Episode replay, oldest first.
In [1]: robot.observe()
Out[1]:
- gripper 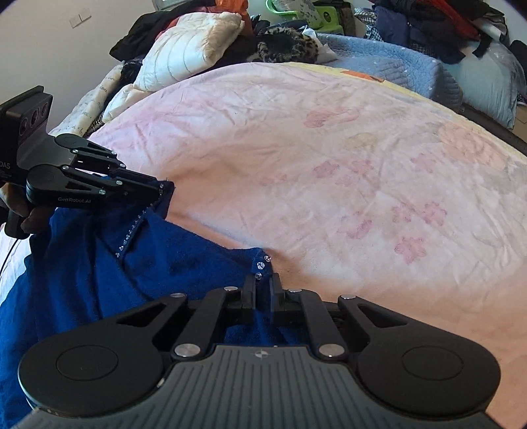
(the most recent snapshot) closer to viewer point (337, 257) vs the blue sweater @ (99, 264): point (337, 257)
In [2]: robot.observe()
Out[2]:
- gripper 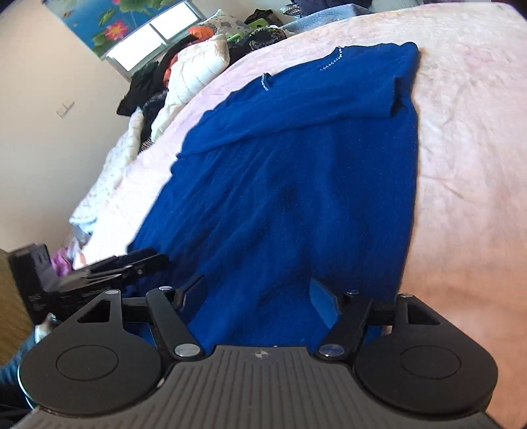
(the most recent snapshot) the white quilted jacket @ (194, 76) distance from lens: 78 centimeters
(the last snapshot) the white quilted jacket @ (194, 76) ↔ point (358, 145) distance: 82 centimeters
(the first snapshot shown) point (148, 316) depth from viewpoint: 7 centimeters
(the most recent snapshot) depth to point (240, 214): 25 centimeters
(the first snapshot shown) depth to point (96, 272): 19 centimeters
